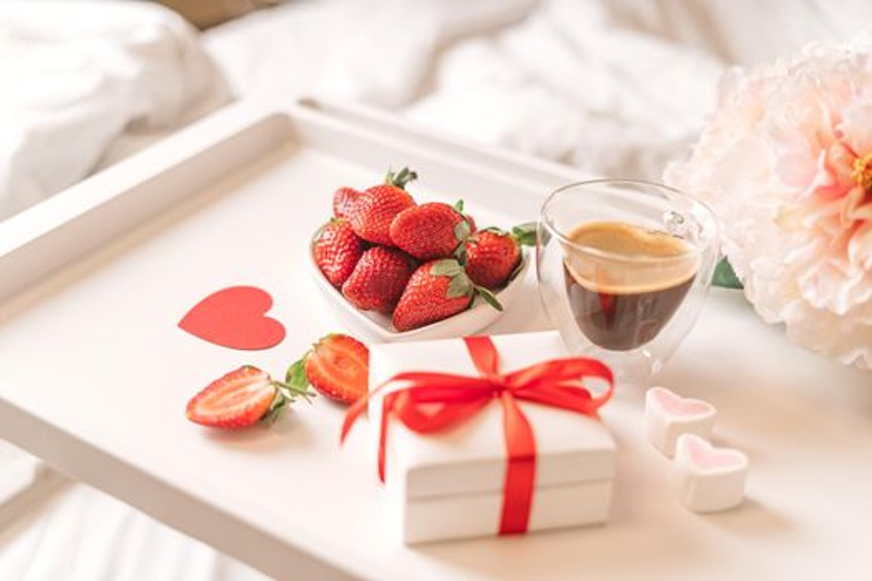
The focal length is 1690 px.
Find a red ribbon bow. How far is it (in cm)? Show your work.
Location: (475, 394)
Edge pixels: (346, 414), (608, 397)
Apparent size = √((608 − 346)² + (414 − 397)²) = 263 px
Physical size ≈ 10.5 cm
Distance = focal length × physical size ÷ apparent size = 1690 × 10.5 ÷ 263 = 67.5 cm
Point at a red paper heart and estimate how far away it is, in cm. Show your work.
Location: (235, 319)
Edge pixels: (185, 316), (283, 326)
Apparent size = √((283 − 185)² + (326 − 316)²) = 99 px
Physical size ≈ 4.6 cm
Distance = focal length × physical size ÷ apparent size = 1690 × 4.6 ÷ 99 = 78.5 cm
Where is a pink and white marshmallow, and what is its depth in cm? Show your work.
Location: (675, 419)
Edge pixels: (645, 419), (715, 417)
Apparent size = √((715 − 645)² + (419 − 417)²) = 70 px
Physical size ≈ 3.0 cm
Distance = focal length × physical size ÷ apparent size = 1690 × 3.0 ÷ 70 = 72.4 cm
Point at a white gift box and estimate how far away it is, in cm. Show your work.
Location: (477, 450)
Edge pixels: (371, 420), (612, 480)
Apparent size = √((612 − 371)² + (480 − 420)²) = 248 px
Physical size ≈ 9.7 cm
Distance = focal length × physical size ÷ apparent size = 1690 × 9.7 ÷ 248 = 66.1 cm
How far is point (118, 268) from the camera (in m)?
0.824
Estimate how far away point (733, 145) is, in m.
0.758
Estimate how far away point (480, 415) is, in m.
0.668
